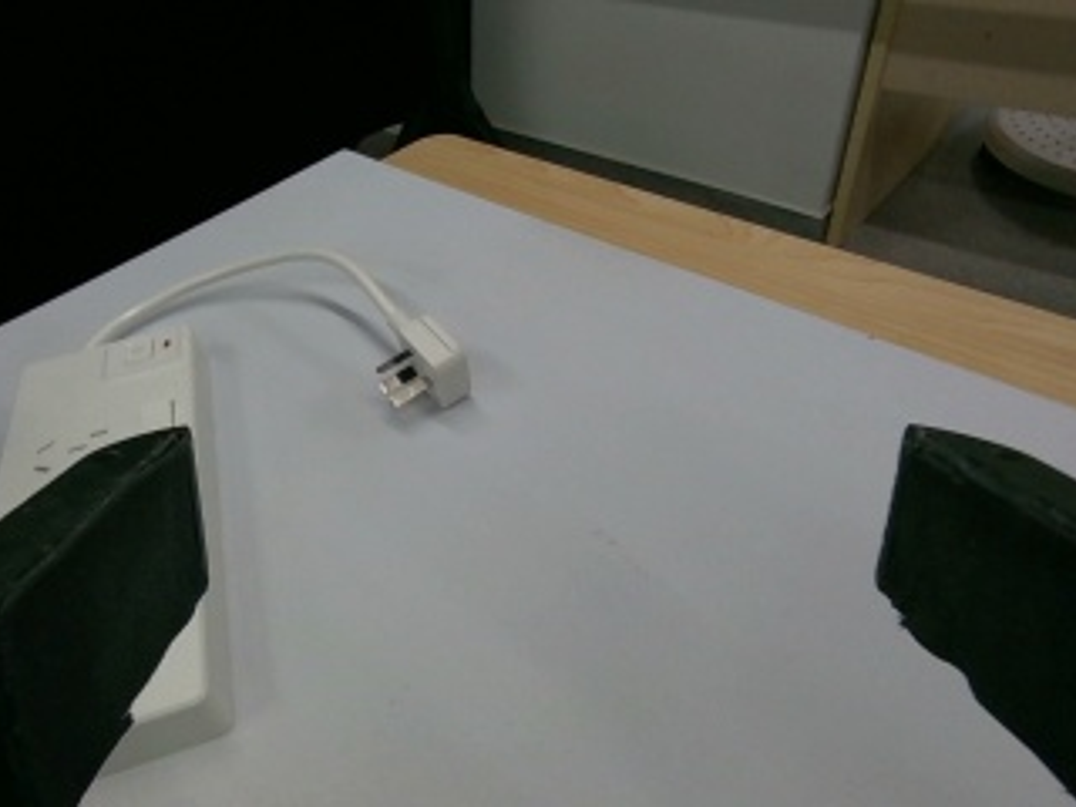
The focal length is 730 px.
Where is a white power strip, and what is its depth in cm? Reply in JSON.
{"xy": [119, 391], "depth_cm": 34.2}
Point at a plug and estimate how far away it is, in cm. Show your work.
Pixel: (425, 371)
Edges: (423, 317), (423, 391)
Span in pixels = 391 - 317 = 74 px
Actual span ≈ 3.4 cm
Depth = focal length · actual span / span in pixels = 730 · 3.4 / 74 = 33.5 cm
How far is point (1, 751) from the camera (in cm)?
6.0
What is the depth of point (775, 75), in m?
1.280
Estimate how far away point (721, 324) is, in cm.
36.6
